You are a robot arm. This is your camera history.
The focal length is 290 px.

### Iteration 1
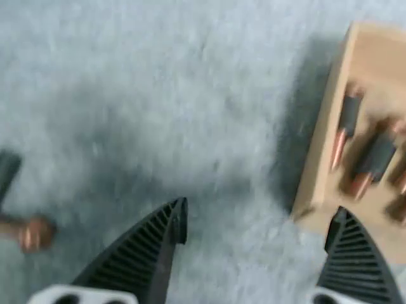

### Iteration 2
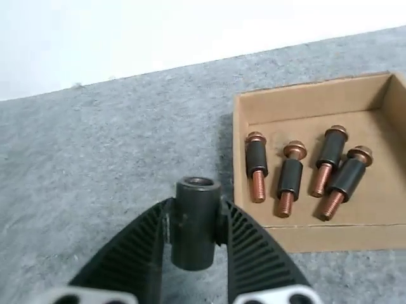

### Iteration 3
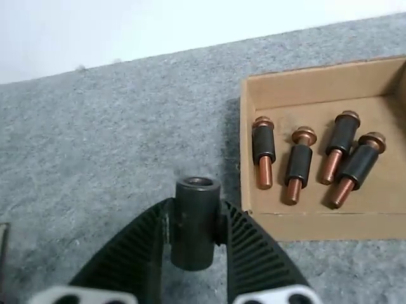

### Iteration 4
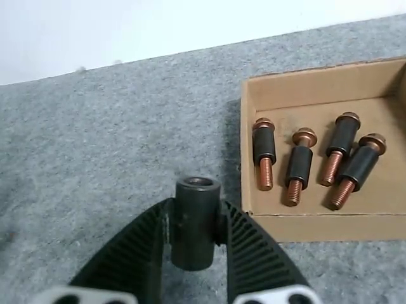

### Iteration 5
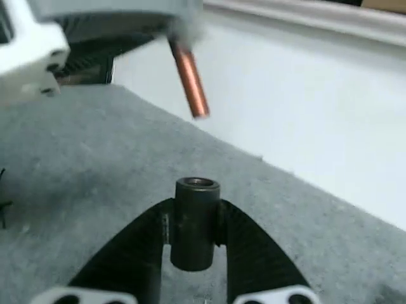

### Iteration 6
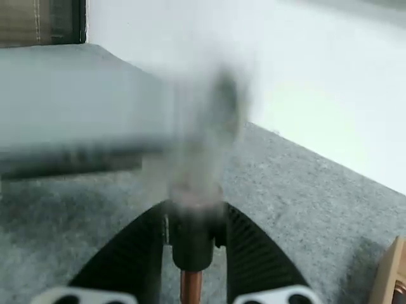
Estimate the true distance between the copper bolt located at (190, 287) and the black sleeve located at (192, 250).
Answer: 2.1 centimeters
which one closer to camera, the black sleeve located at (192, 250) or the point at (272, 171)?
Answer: the black sleeve located at (192, 250)
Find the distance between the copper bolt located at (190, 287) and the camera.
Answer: 12.8 centimeters
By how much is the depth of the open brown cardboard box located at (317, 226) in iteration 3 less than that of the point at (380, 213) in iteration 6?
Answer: 18.4 centimeters
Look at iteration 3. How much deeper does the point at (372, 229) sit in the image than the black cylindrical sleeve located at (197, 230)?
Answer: 5.4 centimeters
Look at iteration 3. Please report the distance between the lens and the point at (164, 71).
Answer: 40.3 centimeters
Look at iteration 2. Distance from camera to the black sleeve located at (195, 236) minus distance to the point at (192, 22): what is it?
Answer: -28.2 centimeters
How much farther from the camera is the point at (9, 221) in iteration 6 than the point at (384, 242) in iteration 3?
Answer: 5.4 centimeters
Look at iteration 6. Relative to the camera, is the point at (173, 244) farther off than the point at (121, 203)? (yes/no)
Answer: no
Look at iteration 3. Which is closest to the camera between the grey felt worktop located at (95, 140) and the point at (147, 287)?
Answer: the point at (147, 287)
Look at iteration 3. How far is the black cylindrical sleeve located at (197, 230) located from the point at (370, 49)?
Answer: 32.9 centimeters
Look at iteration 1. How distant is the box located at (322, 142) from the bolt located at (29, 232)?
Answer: 17.1 centimeters
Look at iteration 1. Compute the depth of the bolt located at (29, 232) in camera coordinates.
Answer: 15.6 centimeters
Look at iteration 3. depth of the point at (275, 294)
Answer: 7.6 centimeters
